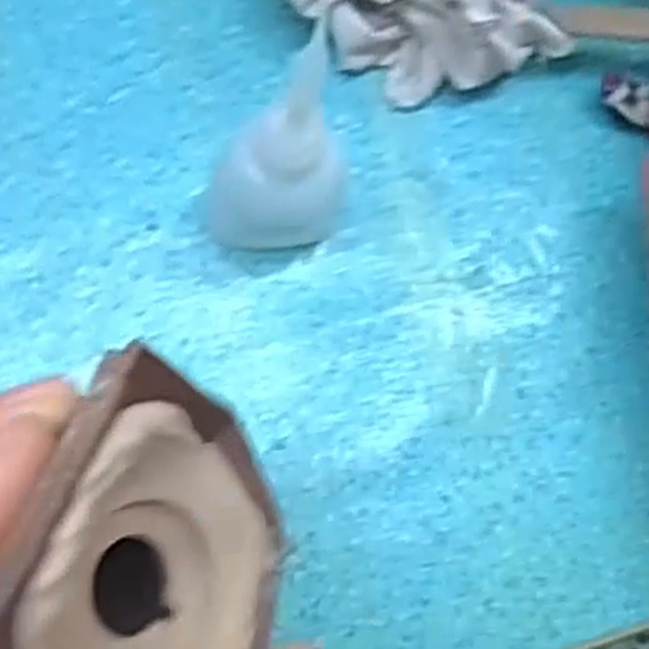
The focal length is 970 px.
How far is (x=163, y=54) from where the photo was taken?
0.278 m

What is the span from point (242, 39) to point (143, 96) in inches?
1.27

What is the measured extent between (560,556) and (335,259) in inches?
4.06

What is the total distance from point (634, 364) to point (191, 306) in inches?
4.89

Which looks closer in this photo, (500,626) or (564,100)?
(500,626)

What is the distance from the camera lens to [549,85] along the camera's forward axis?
288 mm

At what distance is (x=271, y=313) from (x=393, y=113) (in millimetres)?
66

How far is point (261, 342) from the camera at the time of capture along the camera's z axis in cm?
26.7

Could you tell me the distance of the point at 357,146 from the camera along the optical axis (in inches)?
11.04

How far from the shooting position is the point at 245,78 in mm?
280

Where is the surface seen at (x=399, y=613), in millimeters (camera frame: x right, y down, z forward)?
(21, 79, 258)

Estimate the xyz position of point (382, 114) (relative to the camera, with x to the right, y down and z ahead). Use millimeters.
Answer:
(16, -57, 283)

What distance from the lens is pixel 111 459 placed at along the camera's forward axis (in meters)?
0.121

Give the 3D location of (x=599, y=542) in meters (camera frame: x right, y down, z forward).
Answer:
(0.076, 0.061, 0.268)

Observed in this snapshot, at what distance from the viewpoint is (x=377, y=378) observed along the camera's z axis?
269 mm

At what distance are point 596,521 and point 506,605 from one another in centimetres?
3.4

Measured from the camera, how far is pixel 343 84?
0.282 m

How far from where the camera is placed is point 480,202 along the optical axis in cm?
28.2

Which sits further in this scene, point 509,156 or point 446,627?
point 509,156

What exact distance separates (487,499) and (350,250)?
0.257ft
